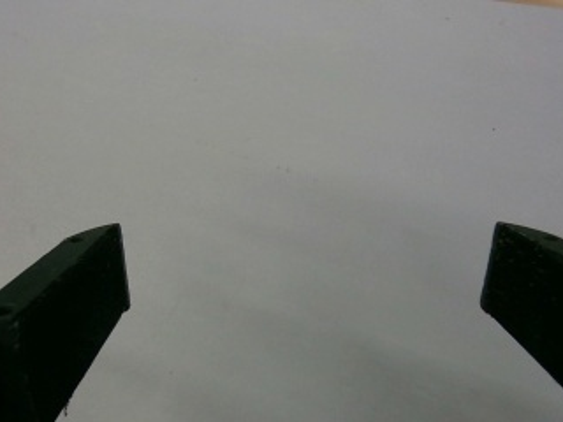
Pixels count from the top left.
For my depth test, please say which of pixel 493,174 and pixel 537,80 is the farther object. Pixel 537,80
Is pixel 108,21 farther from the camera than pixel 460,371? Return a boolean. True
I'm wondering how far pixel 328,132 is from pixel 493,174. Measure in centimetres. Round it. Write numbers in words. Eight centimetres
If I'm looking through this camera, how far away is pixel 155,123 in centimetres? Round it. Write numbers in words. Twenty centimetres
